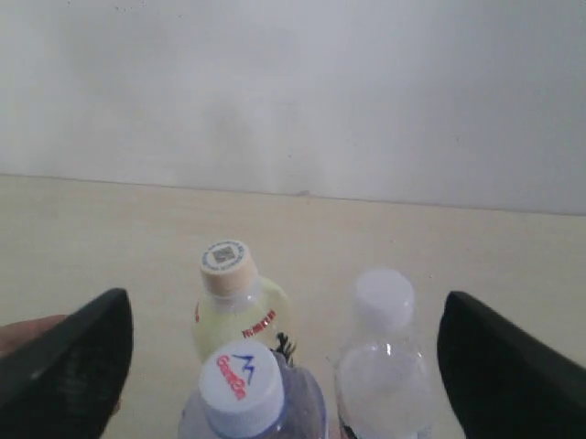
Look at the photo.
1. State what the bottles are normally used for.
Holding drinks
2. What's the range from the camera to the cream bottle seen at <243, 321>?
26 cm
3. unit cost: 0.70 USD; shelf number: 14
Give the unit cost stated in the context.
The unit cost is 0.70 USD.
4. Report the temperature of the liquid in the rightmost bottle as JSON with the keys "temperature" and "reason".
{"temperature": null, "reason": "can't tell the temperature from a photo"}
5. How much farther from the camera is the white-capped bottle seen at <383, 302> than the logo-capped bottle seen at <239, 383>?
6 cm
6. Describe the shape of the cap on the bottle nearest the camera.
It is a short cylinder with a flat, round top.
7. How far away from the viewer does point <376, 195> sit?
66 cm
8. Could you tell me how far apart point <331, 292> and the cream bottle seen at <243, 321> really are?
28 cm
